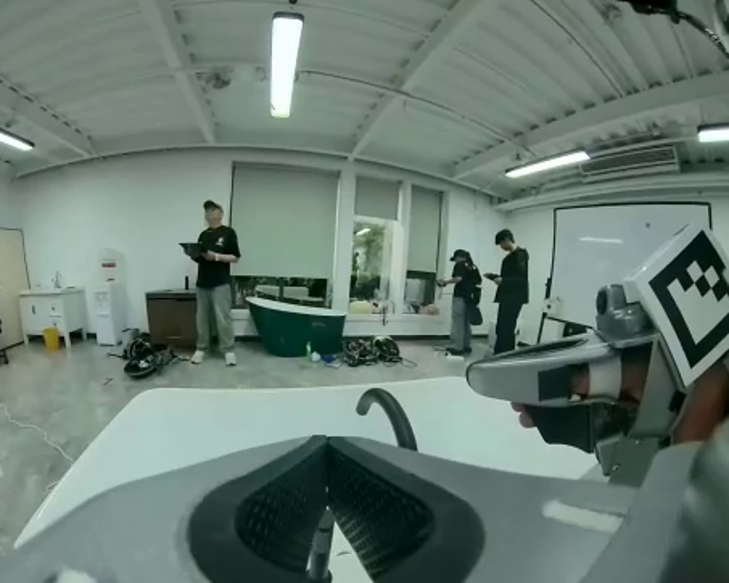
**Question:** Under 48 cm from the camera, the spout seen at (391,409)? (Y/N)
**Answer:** Y

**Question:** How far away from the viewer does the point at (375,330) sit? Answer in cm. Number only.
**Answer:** 368.4

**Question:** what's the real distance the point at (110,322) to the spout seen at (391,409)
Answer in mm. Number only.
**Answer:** 3595

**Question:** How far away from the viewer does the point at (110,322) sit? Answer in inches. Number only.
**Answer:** 79.6

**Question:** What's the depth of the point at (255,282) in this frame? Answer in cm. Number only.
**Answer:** 317.5

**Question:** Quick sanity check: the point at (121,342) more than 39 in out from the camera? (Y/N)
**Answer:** Y

